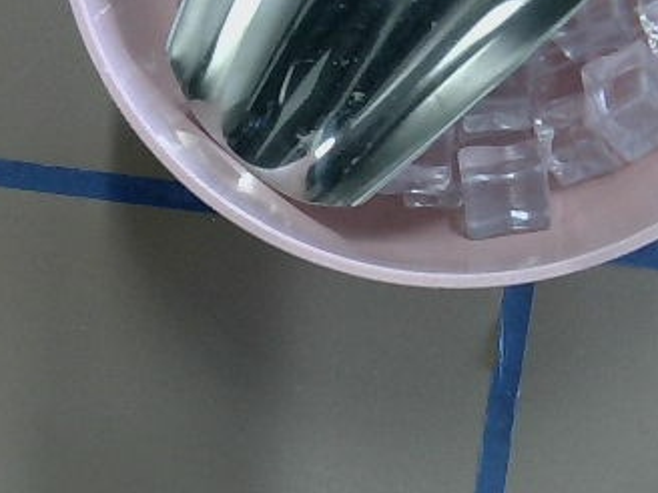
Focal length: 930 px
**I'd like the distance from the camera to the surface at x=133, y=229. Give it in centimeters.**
33.0 cm

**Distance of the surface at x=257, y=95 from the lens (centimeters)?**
26.3 cm

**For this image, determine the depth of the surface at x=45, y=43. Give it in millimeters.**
331 mm

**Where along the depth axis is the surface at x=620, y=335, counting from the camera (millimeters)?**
325 mm

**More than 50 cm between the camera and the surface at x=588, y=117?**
no

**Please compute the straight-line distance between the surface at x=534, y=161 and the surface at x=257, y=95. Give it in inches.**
3.3 in

